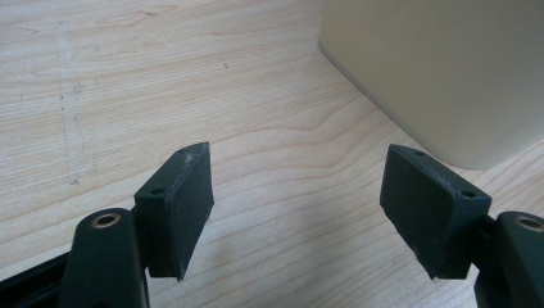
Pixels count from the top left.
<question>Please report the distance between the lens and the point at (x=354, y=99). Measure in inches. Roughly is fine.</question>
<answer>~7 in</answer>
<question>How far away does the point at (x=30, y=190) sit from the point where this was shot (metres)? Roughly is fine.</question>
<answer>~0.13 m</answer>
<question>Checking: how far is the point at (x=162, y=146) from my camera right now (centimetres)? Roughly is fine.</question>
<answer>~14 cm</answer>
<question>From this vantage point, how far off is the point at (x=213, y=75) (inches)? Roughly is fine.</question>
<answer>~7 in</answer>
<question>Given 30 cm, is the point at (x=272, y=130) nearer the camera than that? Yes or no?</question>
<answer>yes</answer>
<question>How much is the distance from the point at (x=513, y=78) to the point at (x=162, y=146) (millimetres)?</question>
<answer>~153 mm</answer>
